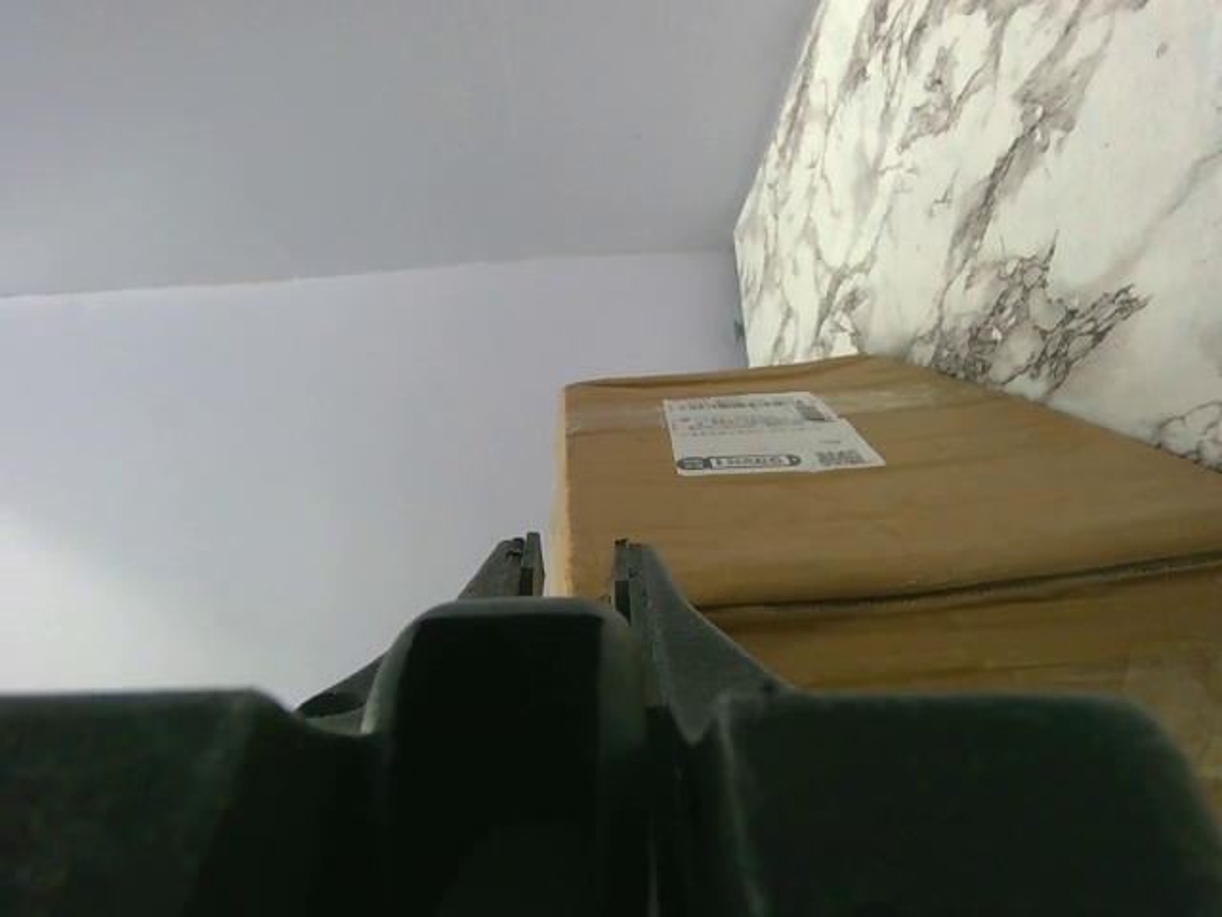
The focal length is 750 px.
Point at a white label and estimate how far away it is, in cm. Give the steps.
Position in the image: (732, 434)
Edges: (670, 436), (855, 430)
Span in the image = sqrt((855 - 670)^2 + (436 - 430)^2) = 185 px
True span: about 8.2 cm
Distance from the camera = focal length * true span / span in the image = 750 * 8.2 / 185 = 33.2 cm
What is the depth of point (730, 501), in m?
0.266
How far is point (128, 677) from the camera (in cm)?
78.7
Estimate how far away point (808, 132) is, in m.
0.591
